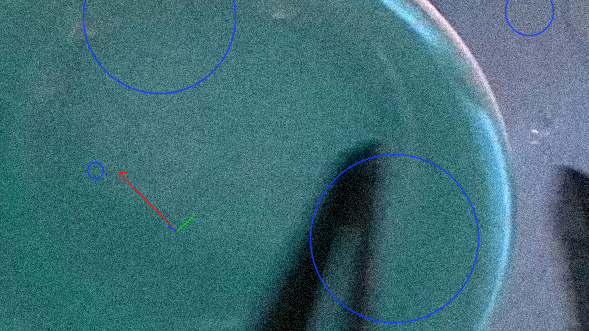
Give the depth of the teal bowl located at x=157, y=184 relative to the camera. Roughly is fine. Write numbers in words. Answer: seventeen centimetres
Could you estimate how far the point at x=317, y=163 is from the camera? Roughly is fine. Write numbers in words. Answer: sixteen centimetres
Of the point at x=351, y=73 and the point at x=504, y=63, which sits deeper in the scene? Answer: the point at x=504, y=63
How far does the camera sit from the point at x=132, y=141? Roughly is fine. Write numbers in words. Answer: sixteen centimetres
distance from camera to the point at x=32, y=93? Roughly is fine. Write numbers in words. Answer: sixteen centimetres
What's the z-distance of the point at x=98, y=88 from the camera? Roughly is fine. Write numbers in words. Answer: sixteen centimetres
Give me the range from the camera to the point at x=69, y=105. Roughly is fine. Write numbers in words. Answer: sixteen centimetres
